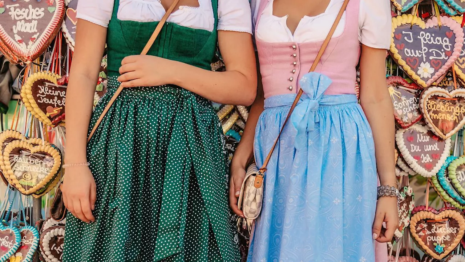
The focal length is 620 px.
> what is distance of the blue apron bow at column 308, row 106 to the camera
In this image, the depth of the blue apron bow at column 308, row 106 is roughly 78.9 inches.
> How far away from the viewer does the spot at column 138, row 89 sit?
In camera coordinates, the spot at column 138, row 89 has a depth of 79.4 inches.
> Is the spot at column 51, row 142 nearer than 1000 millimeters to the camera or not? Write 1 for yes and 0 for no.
0
